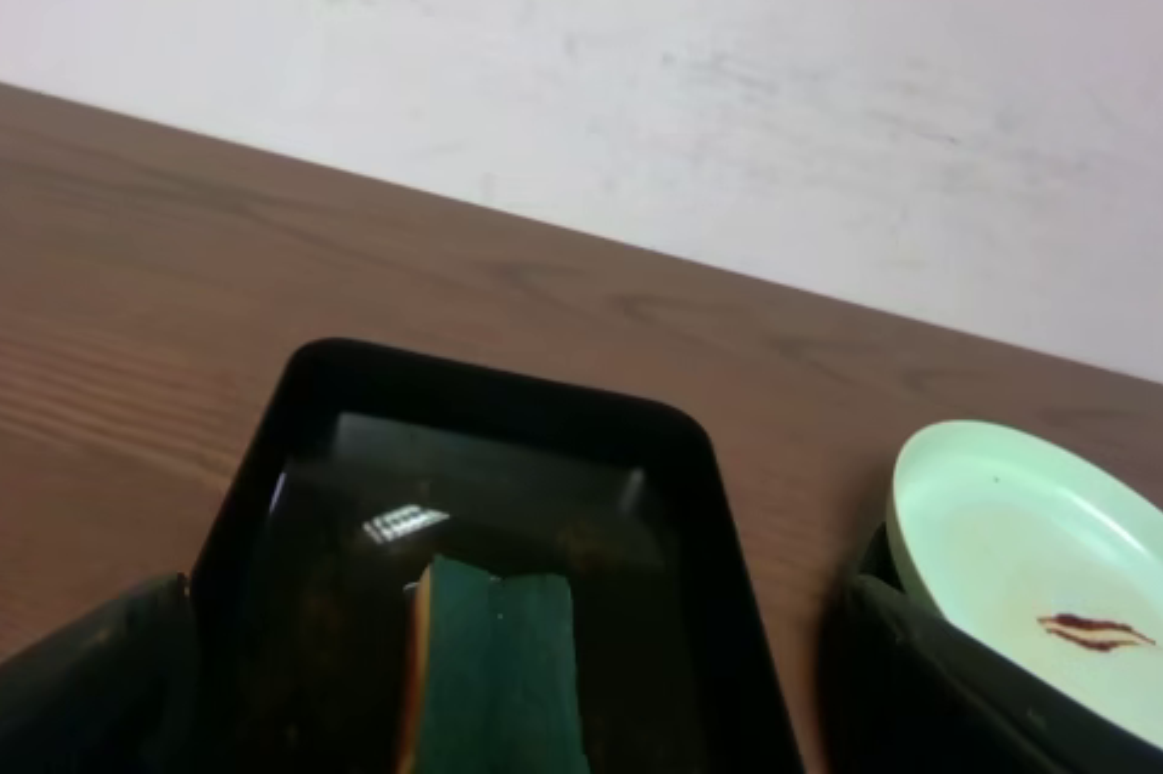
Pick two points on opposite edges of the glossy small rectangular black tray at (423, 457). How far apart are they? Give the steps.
Real size ≈ 19.2 cm
Opposite edges: (202, 555), (741, 555)
Size in pixels = 741 - 202 = 539 px
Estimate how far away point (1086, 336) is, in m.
0.606
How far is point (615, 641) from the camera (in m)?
0.295
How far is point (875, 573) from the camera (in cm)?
34.2
